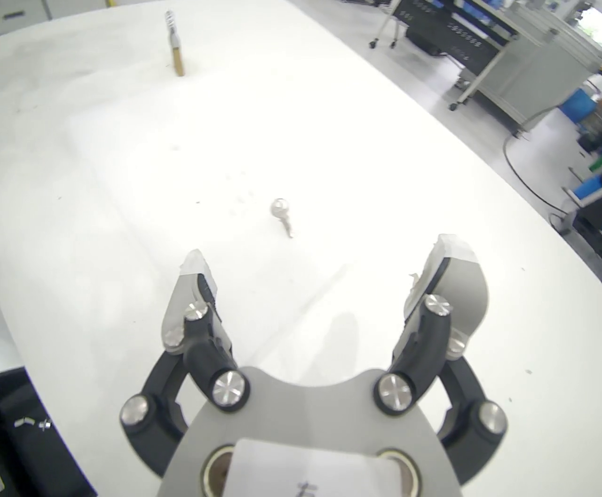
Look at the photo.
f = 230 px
Kindly provide the distance between the key at [282, 214] and the padlock at [177, 49]. Measure in millimeters.
263
Depth estimate for the padlock at [177, 49], please. Measure in millimeters.
271
Depth to the surface at [239, 51], please. Measure in millimeters.
345
Is the separation between the key at [282, 214] and the camera under 400 mm?
yep
Which is nearer in depth, the surface at [398, 172] or the surface at [107, 384]?
surface at [107, 384]
Along the viewing direction, how far away is the surface at [343, 256]? Measure in millimeters.
222
